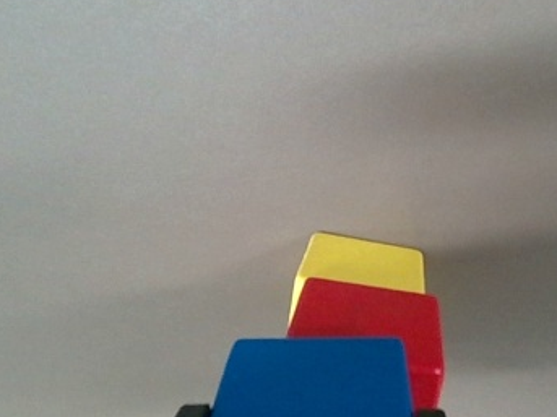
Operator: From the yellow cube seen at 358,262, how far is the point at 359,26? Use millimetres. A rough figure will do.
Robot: Somewhere around 92 millimetres.
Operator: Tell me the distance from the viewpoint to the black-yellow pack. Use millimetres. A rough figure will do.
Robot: There isn't a black-yellow pack in this view.
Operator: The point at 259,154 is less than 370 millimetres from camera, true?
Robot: Yes
